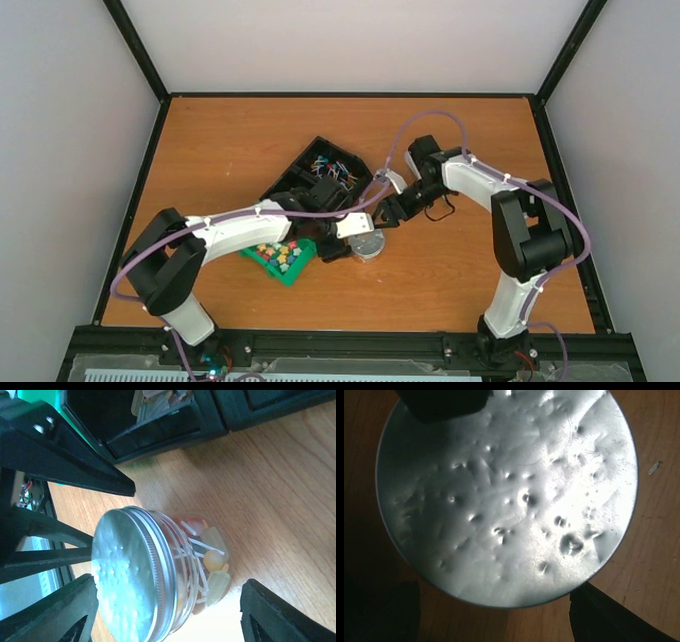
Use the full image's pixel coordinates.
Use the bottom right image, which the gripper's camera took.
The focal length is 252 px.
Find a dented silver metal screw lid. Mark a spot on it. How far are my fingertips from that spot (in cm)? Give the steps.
Where the fingertips would meet: at (495, 597), depth ≈ 9.5 cm
Dented silver metal screw lid: at (509, 486), depth ≈ 8.0 cm
Ahead = object depth − fingertip depth = 8.0 − 9.5 = -1.5 cm
Right of the fingertips ≈ 0.4 cm
Down from the fingertips ≈ -4.1 cm
Distance = √(ahead² + right² + down²) = √((-1.5)² + 0.4² + (-4.1)²) = 4.4 cm
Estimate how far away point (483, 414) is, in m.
0.081
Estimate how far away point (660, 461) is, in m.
0.143
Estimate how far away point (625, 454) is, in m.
0.078
